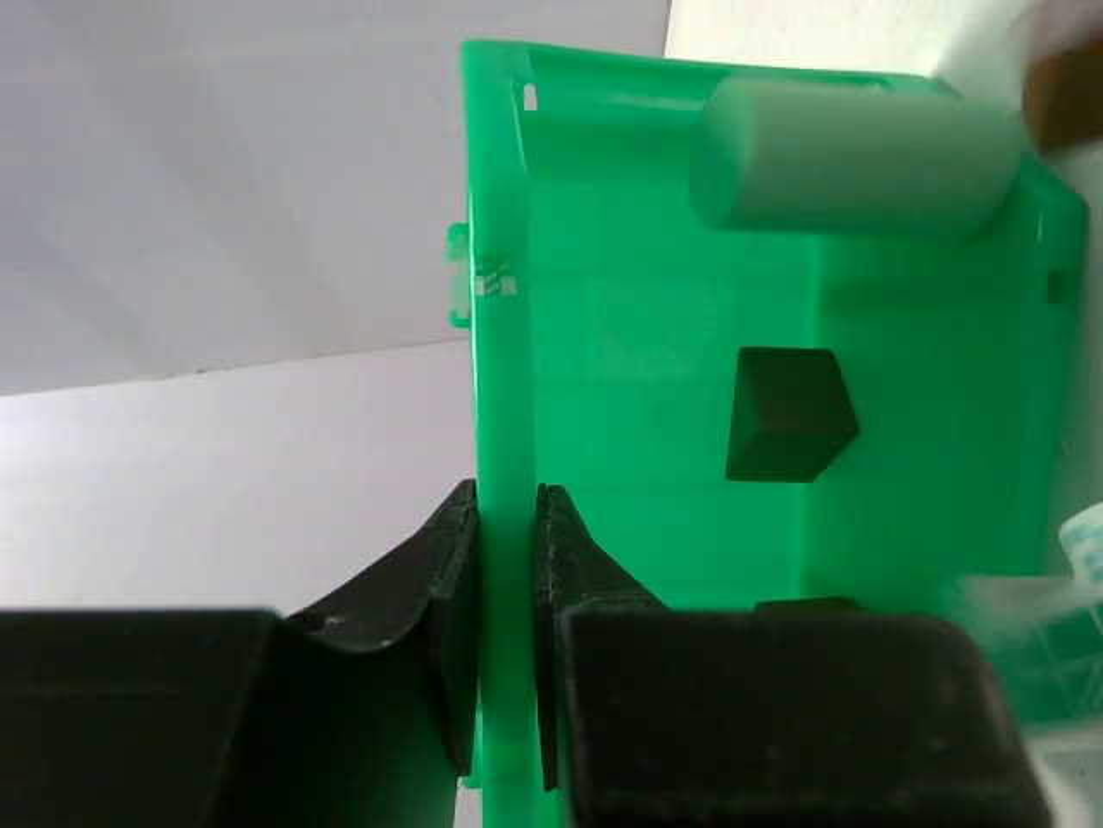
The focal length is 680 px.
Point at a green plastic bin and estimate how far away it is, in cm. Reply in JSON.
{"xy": [655, 328], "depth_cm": 20.8}
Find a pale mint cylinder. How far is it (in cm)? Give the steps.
Position in the image: (853, 156)
Edge pixels: (854, 235), (862, 89)
Size in the image = √((862 - 854)² + (235 - 89)²) = 146 px
Actual size ≈ 3.0 cm
Distance from the camera = focal length × actual size / size in the image = 680 × 3.0 / 146 = 14.0 cm
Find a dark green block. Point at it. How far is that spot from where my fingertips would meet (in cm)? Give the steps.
Where the fingertips would meet: at (514, 497), depth ≈ 14.9 cm
Dark green block: at (788, 414), depth ≈ 19.3 cm
Ahead = object depth - fingertip depth = 19.3 - 14.9 = 4.4 cm
Right of the fingertips ≈ 7.7 cm
Down from the fingertips ≈ -1.8 cm
Straight-line distance = √(ahead² + right² + down²) = √(4.4² + 7.7² + (-1.8)²) = 9.0 cm
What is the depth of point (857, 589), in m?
0.194
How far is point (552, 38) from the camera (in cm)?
44.4
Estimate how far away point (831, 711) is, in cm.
3.1
